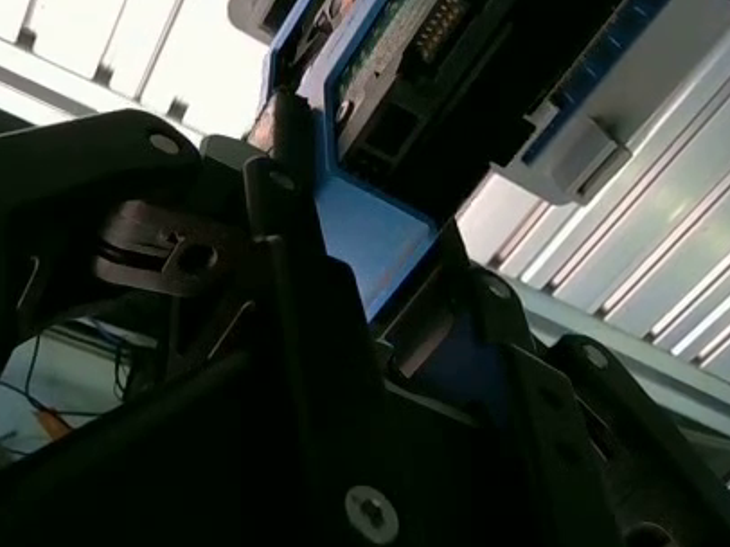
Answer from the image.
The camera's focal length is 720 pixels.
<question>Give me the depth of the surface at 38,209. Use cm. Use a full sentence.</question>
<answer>The surface at 38,209 sits 8.8 centimeters from the camera.</answer>
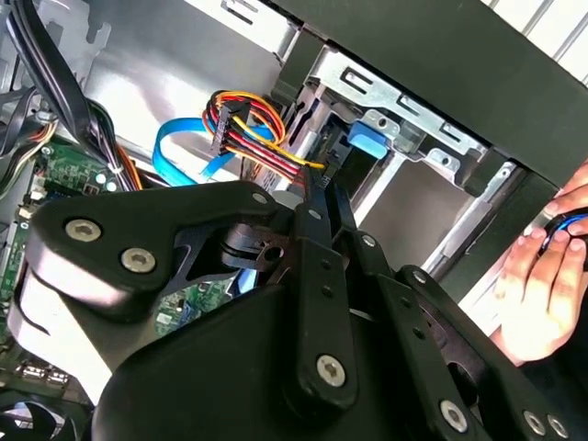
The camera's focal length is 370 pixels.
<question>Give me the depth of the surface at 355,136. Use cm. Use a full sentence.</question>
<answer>The surface at 355,136 sits 14.8 centimeters from the camera.</answer>
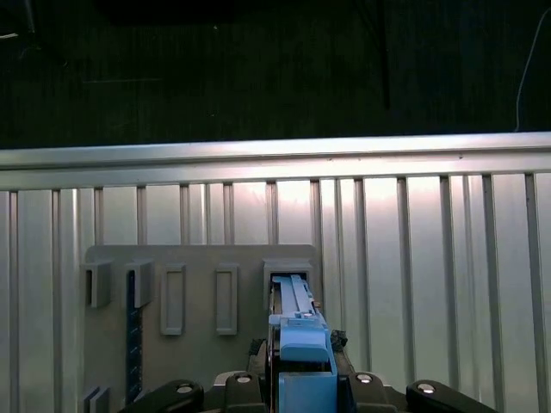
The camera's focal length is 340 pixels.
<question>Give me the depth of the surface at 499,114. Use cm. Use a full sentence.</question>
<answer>The surface at 499,114 sits 113.0 centimeters from the camera.</answer>
